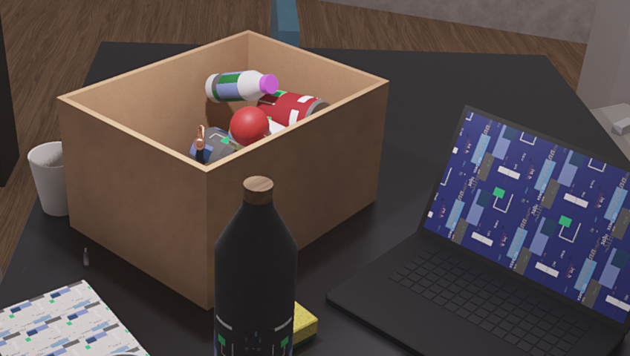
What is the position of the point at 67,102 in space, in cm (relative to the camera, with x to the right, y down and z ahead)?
(-34.7, -10.6, 117.6)

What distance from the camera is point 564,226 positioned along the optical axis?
46.93 inches

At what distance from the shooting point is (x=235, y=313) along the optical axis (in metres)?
0.873

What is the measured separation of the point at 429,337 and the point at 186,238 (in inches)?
13.70

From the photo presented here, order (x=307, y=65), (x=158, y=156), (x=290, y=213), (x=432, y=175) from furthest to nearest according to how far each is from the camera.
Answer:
(x=432, y=175), (x=307, y=65), (x=290, y=213), (x=158, y=156)

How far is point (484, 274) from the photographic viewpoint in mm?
1234

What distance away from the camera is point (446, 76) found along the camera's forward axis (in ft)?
6.230

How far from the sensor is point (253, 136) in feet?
4.027

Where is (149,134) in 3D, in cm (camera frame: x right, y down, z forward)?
(-26.7, -7.0, 135.2)

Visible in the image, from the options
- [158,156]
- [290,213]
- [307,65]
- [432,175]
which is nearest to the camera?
[158,156]

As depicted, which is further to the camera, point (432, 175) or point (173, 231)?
point (432, 175)

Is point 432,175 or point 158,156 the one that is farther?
point 432,175

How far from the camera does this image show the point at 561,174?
1199mm

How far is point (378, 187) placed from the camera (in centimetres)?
145.7

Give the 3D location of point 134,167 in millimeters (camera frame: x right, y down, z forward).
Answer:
(-243, -14, 1129)

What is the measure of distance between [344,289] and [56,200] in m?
0.476

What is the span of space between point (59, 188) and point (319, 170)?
0.405 metres

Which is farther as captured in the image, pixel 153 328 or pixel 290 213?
pixel 290 213

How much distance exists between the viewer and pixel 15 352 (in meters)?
1.019

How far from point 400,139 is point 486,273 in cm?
44.6

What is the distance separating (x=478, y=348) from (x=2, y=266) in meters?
1.663

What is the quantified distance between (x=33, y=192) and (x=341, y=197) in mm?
1663

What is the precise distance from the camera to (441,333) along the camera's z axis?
1114mm
